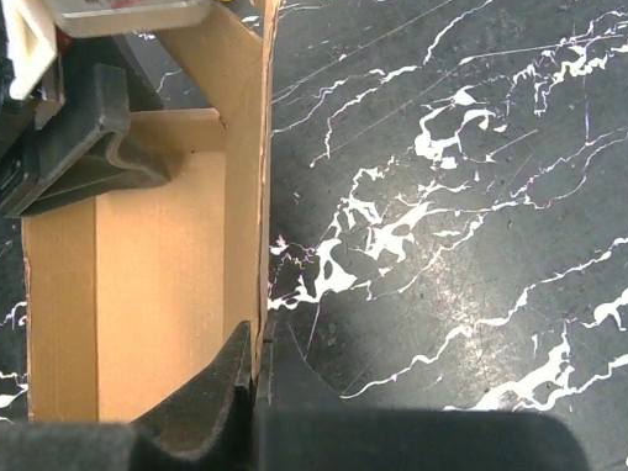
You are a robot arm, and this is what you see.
the box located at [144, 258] left-right offset from the jaws: 7 cm to the left
fingers to the box forward along the gripper's axis: 11 cm
